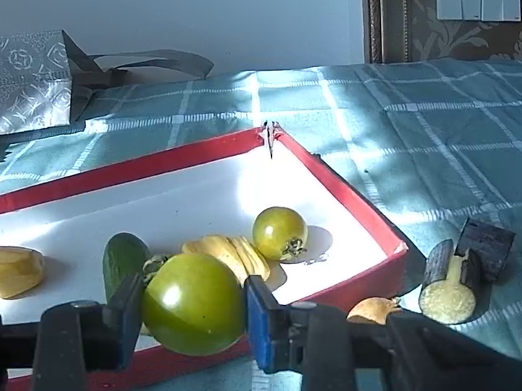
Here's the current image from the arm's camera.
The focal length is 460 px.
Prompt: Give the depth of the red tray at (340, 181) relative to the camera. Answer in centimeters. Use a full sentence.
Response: The red tray at (340, 181) lies at roughly 30.1 centimeters from the camera.

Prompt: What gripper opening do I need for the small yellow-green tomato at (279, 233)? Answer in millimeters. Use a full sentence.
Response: The breadth of the small yellow-green tomato at (279, 233) is about 35 millimeters.

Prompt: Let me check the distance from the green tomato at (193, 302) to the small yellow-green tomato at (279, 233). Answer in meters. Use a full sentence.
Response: The direct distance between the green tomato at (193, 302) and the small yellow-green tomato at (279, 233) works out to 0.150 meters.

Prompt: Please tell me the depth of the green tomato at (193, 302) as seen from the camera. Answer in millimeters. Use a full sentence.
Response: The depth of the green tomato at (193, 302) is 134 millimeters.

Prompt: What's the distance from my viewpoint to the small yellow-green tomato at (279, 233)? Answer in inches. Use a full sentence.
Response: In camera coordinates, the small yellow-green tomato at (279, 233) has a depth of 10.8 inches.

